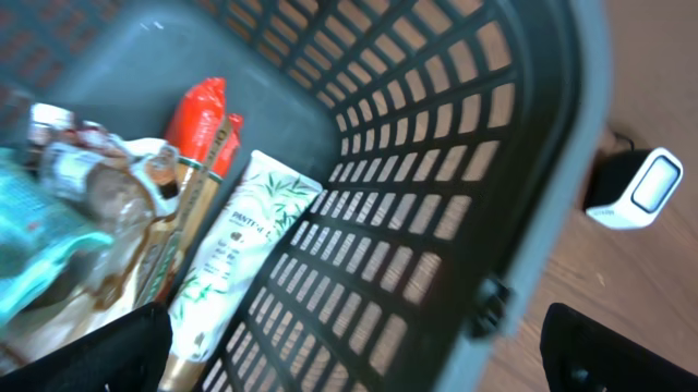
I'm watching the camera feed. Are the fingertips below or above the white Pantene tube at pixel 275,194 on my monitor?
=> below
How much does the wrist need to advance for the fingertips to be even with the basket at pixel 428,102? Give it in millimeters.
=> 186 mm
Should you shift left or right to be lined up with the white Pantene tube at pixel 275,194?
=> left
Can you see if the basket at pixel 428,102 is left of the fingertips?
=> no
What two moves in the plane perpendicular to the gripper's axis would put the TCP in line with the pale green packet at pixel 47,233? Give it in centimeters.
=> left by 19.2 cm / down by 4.6 cm
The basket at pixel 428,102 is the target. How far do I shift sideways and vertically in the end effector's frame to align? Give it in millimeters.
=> right by 55 mm / up by 21 mm
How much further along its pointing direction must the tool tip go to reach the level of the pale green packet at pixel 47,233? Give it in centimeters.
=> 11.8 cm
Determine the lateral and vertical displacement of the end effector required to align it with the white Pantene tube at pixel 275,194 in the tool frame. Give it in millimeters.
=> left by 68 mm / down by 68 mm
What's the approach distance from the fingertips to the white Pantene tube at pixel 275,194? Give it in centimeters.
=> 22.0 cm
